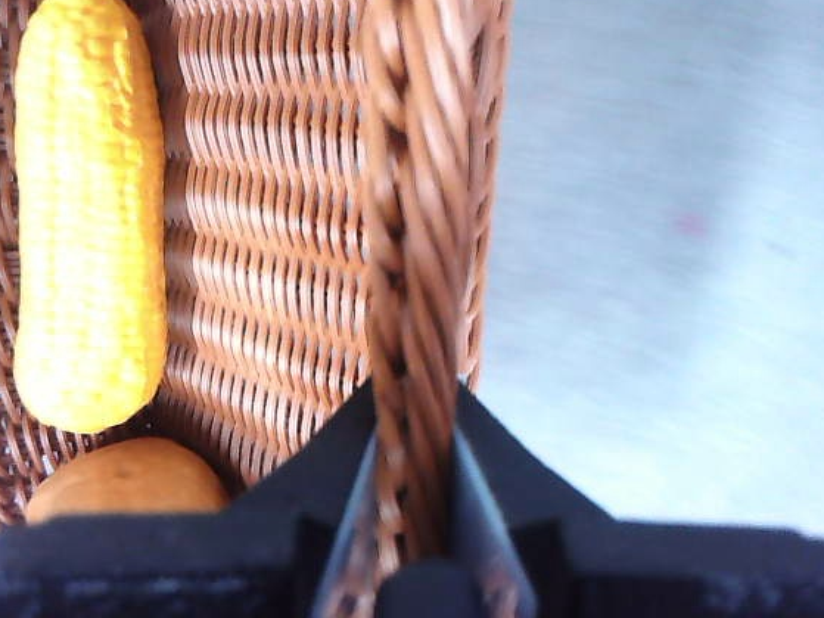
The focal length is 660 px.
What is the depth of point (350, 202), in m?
0.178
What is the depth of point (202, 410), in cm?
22.4
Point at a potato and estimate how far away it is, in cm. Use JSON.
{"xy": [130, 477], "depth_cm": 21.0}
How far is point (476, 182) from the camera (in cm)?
10.4
